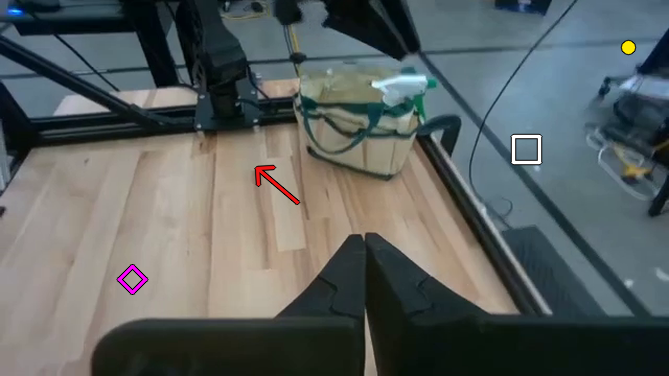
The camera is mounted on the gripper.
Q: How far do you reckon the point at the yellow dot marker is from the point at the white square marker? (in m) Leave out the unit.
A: 2.17
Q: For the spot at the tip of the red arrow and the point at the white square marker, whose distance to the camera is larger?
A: point at the white square marker
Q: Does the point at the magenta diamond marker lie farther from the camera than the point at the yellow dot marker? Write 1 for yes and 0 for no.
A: 0
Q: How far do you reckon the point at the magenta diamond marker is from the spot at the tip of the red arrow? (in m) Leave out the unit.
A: 0.26
